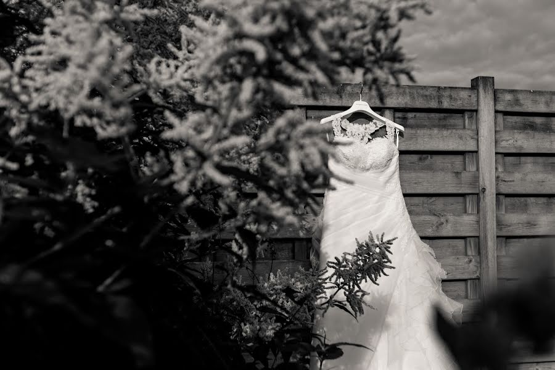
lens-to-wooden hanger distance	3.24 m.
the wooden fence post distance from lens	3.43 m.
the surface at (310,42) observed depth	1.43 m.
